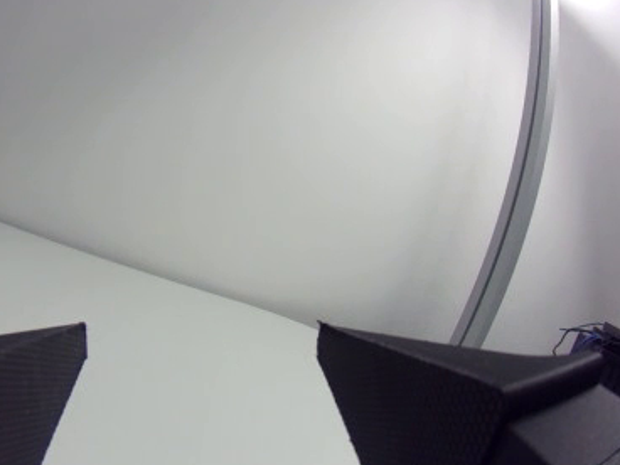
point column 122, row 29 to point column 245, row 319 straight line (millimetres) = 637
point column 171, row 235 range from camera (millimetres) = 744
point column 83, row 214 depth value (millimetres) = 688
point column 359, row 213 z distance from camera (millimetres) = 839
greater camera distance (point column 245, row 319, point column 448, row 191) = point column 448, row 191
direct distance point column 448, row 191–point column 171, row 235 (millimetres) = 649
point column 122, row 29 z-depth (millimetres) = 637
